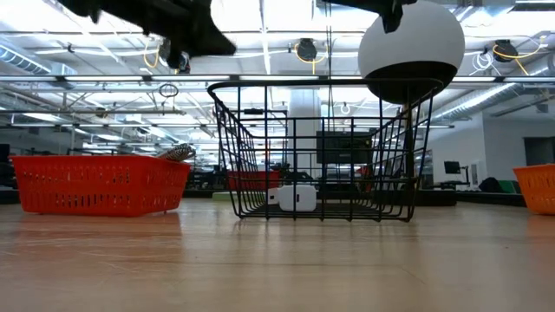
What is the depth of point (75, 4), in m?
0.403
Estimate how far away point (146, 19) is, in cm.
40.3
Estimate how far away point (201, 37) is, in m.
0.425
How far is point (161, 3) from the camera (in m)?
0.403
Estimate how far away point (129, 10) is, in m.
0.395
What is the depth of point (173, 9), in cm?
41.1
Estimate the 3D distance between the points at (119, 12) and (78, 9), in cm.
7.1
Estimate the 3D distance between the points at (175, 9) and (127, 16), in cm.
6.9
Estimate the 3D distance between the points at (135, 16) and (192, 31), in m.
0.089
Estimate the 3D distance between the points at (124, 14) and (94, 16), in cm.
3.7
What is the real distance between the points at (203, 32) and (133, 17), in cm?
9.8
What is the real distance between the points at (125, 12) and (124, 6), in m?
0.009
